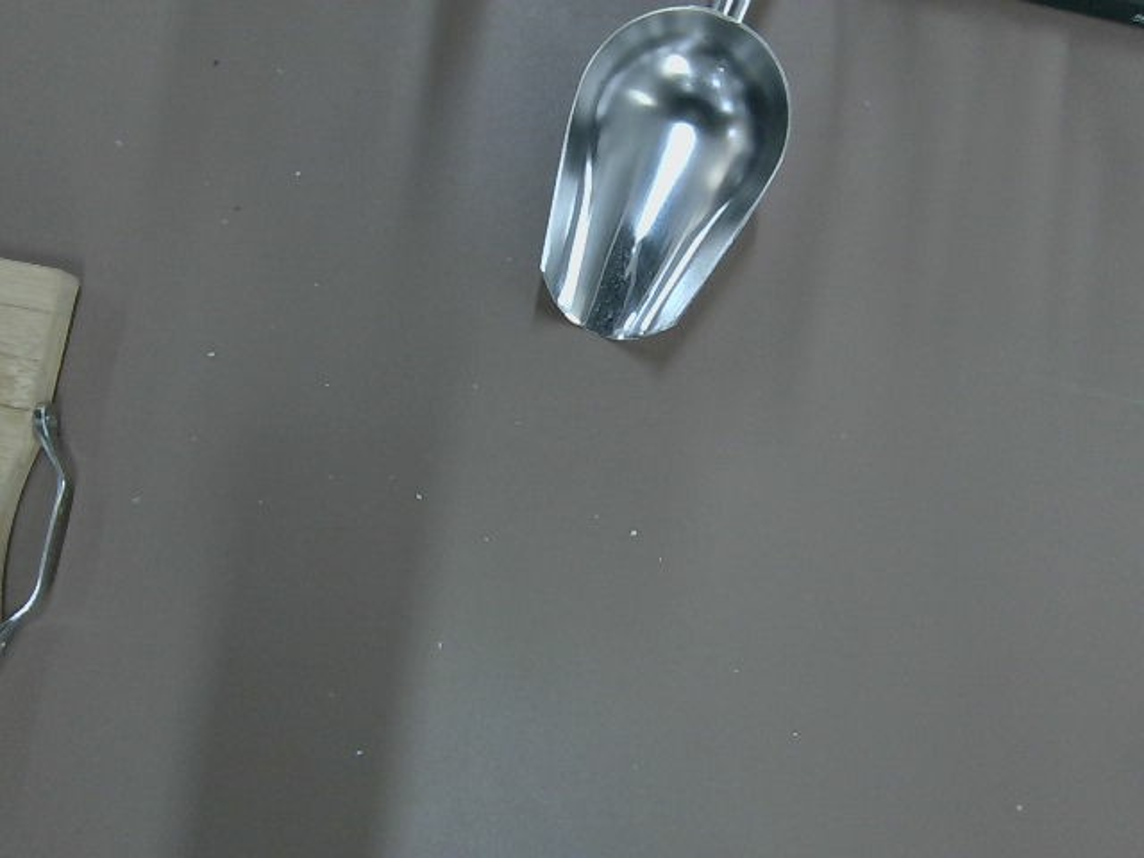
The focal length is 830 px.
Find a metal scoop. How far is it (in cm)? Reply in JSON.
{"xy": [681, 111], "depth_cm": 38.8}
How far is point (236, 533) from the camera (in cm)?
38.0
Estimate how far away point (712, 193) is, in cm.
38.3
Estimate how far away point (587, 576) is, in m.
0.388
